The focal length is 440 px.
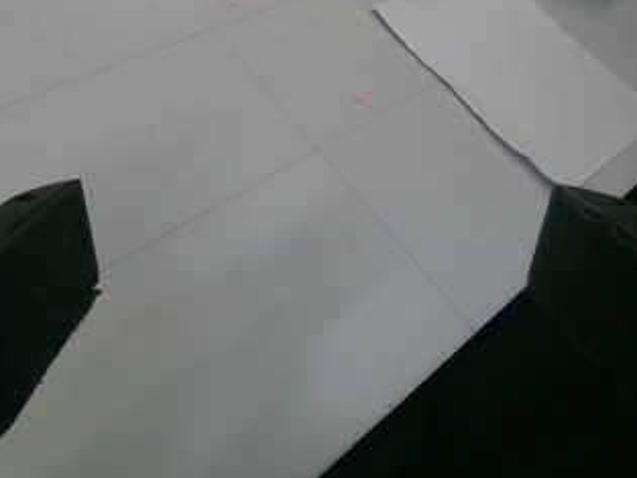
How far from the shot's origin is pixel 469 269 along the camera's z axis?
20.3 cm

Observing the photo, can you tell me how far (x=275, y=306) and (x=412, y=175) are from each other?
9.5 cm

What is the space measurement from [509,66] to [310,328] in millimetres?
202

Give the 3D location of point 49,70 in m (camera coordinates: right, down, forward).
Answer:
(-0.127, -0.080, 0.196)

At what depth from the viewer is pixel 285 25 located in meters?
0.24

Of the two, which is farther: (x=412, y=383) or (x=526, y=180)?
(x=526, y=180)

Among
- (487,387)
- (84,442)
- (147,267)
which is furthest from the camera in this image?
(487,387)

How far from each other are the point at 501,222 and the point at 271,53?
14.5cm

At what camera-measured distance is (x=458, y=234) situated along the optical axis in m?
0.21

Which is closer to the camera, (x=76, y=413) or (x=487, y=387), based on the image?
(x=76, y=413)

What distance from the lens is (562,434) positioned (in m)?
0.20

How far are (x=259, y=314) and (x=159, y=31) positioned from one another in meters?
0.16

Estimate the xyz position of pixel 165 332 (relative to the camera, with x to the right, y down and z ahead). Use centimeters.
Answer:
(-5.7, 3.5, 15.9)

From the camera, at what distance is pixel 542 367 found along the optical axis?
0.21m

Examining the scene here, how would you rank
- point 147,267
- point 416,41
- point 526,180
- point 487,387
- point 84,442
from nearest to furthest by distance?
1. point 84,442
2. point 147,267
3. point 487,387
4. point 526,180
5. point 416,41

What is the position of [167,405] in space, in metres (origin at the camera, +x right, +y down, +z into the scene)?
(-0.052, 0.058, 0.149)

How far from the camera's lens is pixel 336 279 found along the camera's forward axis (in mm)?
185

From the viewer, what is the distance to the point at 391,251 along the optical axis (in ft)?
0.65

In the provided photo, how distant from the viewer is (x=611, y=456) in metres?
0.20

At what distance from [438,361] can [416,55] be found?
17.0 cm

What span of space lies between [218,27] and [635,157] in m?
0.24

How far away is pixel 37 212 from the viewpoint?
0.07 meters
